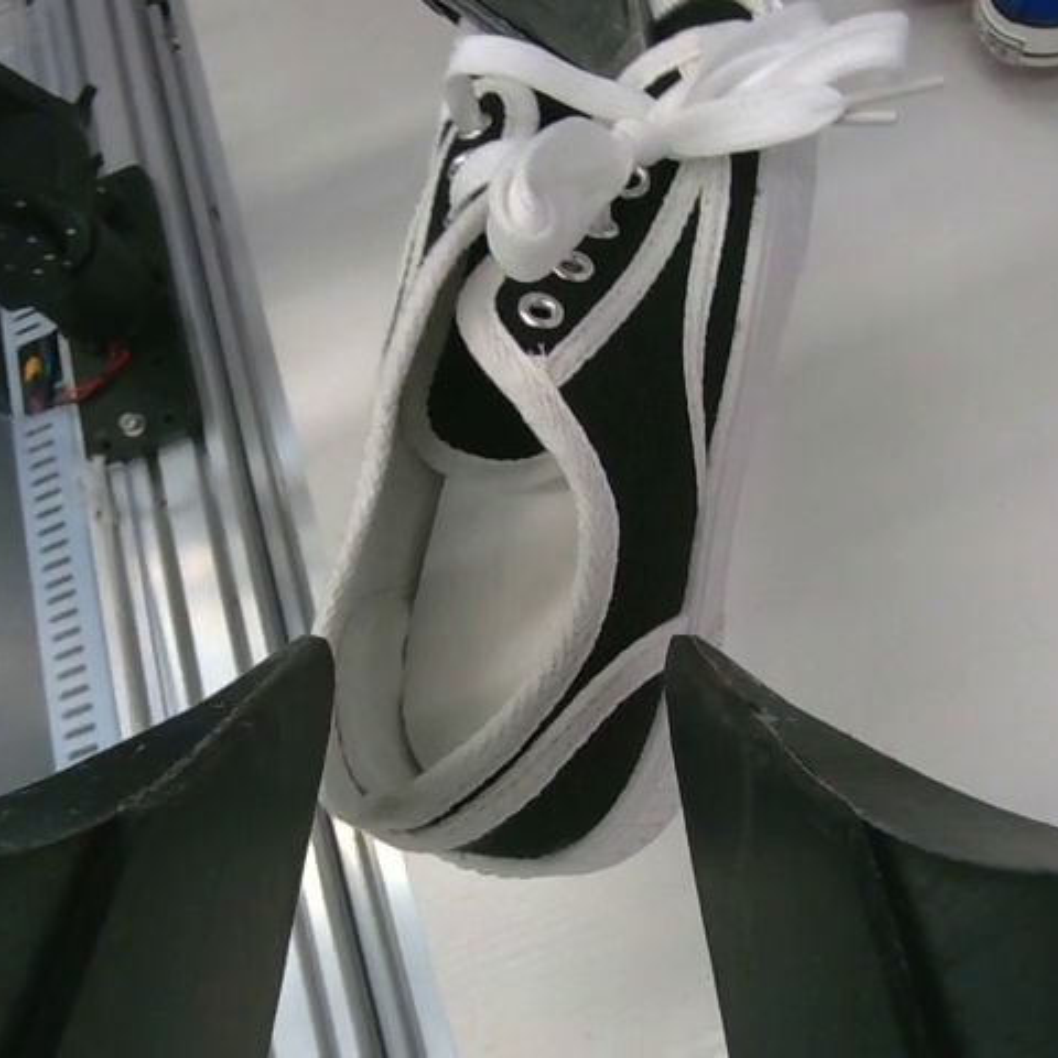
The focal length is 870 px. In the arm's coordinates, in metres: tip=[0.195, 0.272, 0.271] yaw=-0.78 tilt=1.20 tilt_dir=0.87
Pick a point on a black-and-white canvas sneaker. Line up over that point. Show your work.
Black-and-white canvas sneaker: at (605, 247)
Where the gripper would land: (608, 756)
Offset right in the image ~ 0.020 m
Offset up in the image ~ 0.083 m
Image right, in the arm's axes = (cos(yaw), sin(yaw)) = (cos(-0.78), sin(-0.78)) = (0.711, -0.703)
Image up, in the arm's axes = (-sin(yaw), cos(yaw)) = (0.703, 0.711)
Move = offset right * image right + offset up * image up = 0.020 * (0.711, -0.703) + 0.083 * (0.703, 0.711) = (0.073, 0.045) m
New position = tip + move = (0.195, 0.272) + (0.073, 0.045) = (0.268, 0.317) m
Length of the move = sqrt(0.073**2 + 0.045**2) = 0.086 m
Lined up before moving (within 0.02 m)? 0.086 >= 0.02, so no
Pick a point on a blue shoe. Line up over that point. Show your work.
Blue shoe: at (1028, 31)
Where the gripper would land: (608, 756)
Offset right in the image ~ 0.209 m
Offset up in the image ~ 0.322 m
Image right, in the arm's axes = (cos(yaw), sin(yaw)) = (cos(-0.78), sin(-0.78)) = (0.711, -0.703)
Image up, in the arm's axes = (-sin(yaw), cos(yaw)) = (0.703, 0.711)
Move = offset right * image right + offset up * image up = 0.209 * (0.711, -0.703) + 0.322 * (0.703, 0.711) = (0.375, 0.082) m
New position = tip + move = (0.195, 0.272) + (0.375, 0.082) = (0.570, 0.354) m
Length of the move = sqrt(0.375**2 + 0.082**2) = 0.384 m
Lined up before moving (within 0.02 m)? 0.384 >= 0.02, so no
